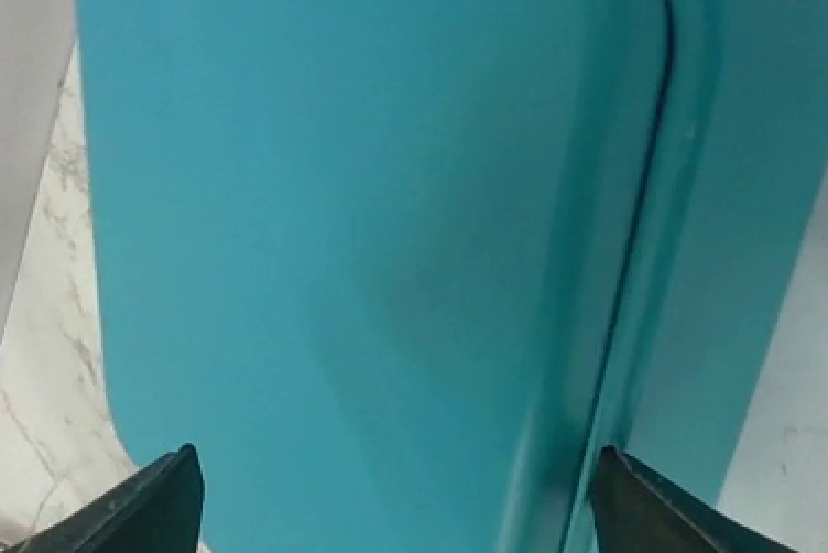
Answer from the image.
Looking down the gripper's axis, how far ahead of the tips is the lid at (362, 76) in centimeters? -> 5.1 cm
Please check if the fingers are aligned to the lid at (362, 76) within 3 cm. Yes or no? -> No
